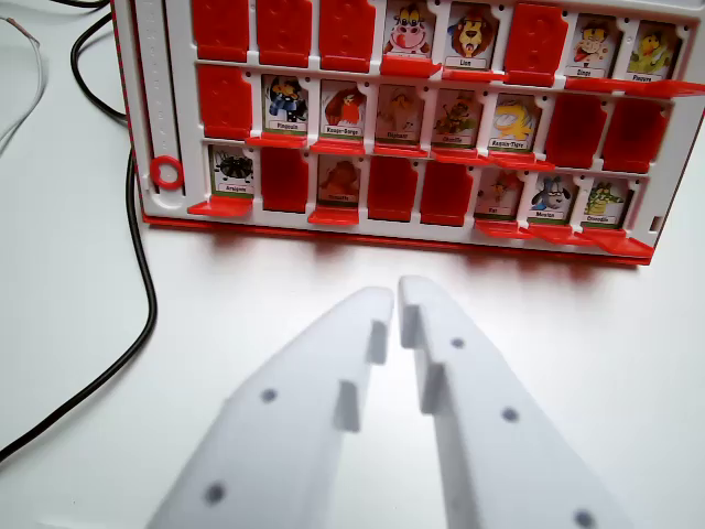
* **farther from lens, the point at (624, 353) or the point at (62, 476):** point at (624, 353)
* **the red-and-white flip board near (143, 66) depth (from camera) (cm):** 20
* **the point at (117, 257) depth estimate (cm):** 23
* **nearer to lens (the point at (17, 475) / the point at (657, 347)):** point at (17, 475)
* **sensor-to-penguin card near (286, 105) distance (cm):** 21
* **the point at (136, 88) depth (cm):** 20
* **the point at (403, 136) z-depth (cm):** 22
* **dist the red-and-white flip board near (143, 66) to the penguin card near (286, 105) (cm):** 8
